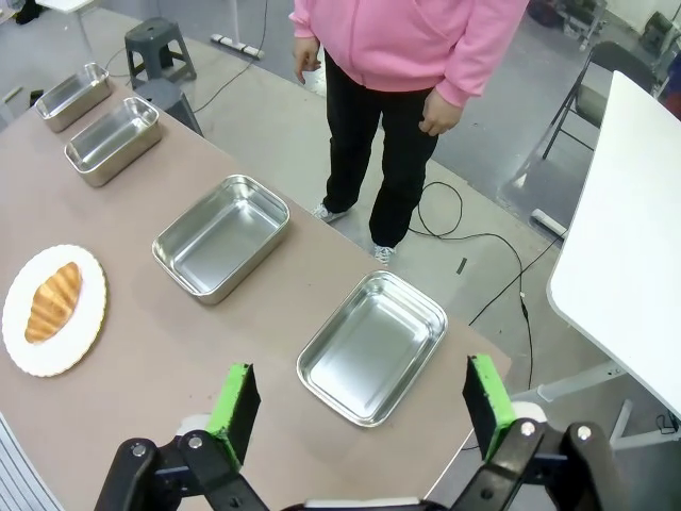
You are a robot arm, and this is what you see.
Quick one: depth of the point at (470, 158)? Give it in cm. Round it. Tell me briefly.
Close to 197 centimetres.
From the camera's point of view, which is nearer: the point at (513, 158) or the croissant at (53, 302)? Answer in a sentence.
The croissant at (53, 302) is in front.
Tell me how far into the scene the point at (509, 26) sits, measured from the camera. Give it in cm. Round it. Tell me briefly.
Maybe 59 centimetres.
